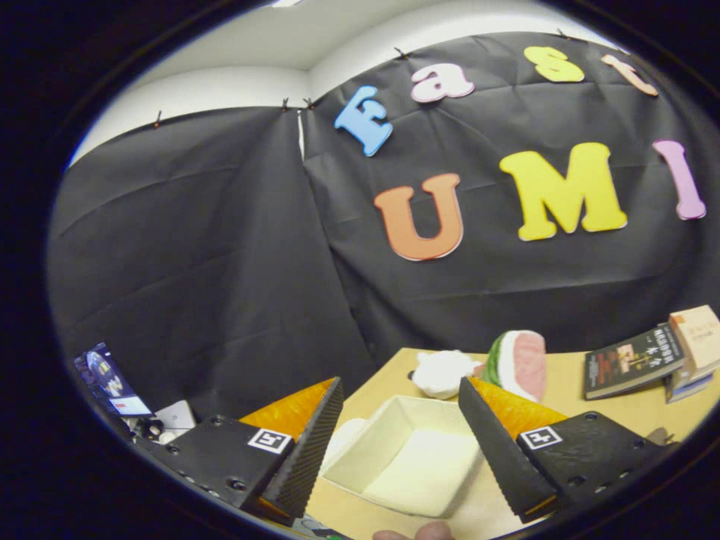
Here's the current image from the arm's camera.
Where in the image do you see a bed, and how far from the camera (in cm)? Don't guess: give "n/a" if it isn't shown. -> n/a
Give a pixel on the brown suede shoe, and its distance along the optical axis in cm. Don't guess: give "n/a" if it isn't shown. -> n/a
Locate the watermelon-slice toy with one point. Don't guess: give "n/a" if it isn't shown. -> (520, 364)
